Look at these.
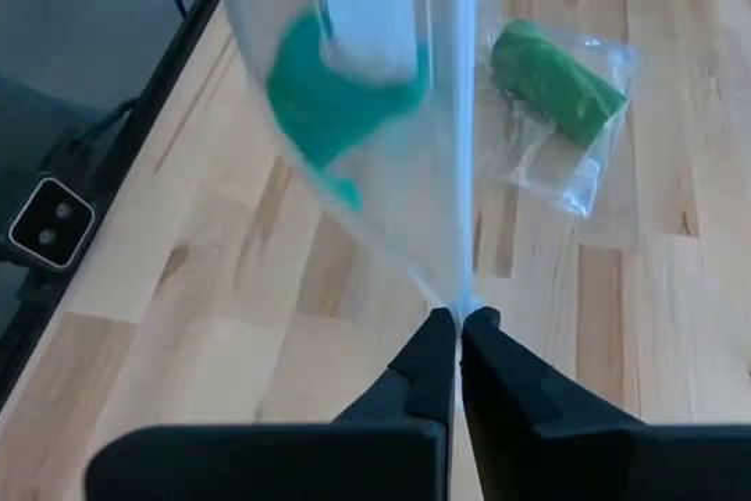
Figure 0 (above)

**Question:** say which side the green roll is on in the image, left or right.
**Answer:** Right.

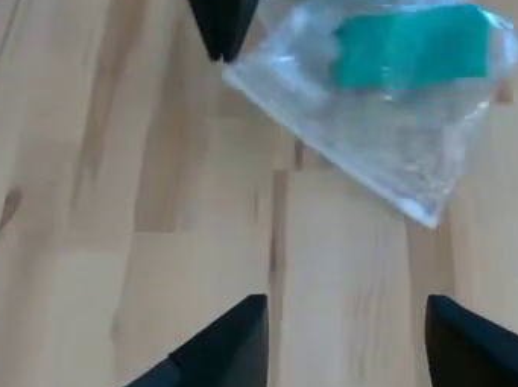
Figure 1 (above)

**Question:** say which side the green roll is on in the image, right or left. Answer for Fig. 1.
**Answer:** Right.

